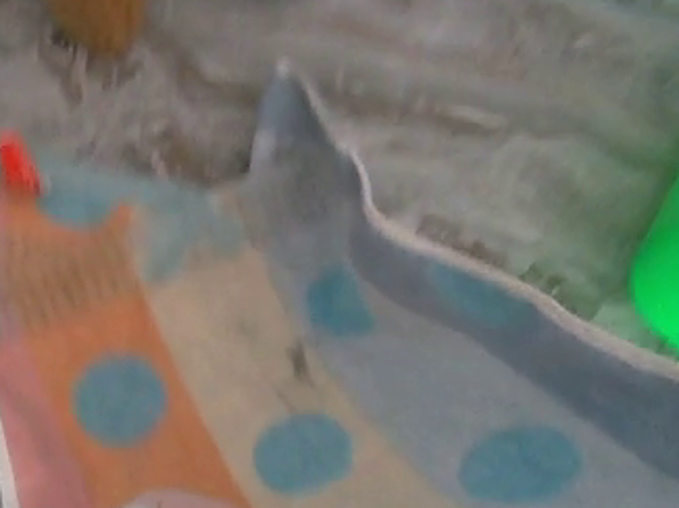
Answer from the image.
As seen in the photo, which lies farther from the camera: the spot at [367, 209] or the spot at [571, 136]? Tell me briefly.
The spot at [571, 136], it's more distant.

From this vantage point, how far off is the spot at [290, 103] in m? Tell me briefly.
0.469 m from the camera.

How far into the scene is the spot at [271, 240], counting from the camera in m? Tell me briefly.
Around 0.424 m.

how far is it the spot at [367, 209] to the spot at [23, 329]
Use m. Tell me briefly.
They're about 0.184 m apart.

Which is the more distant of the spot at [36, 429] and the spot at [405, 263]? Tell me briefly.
Looks like the spot at [405, 263].

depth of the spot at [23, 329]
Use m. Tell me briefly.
Looks like 0.360 m.

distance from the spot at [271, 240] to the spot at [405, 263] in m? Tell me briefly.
That's roughly 0.068 m.

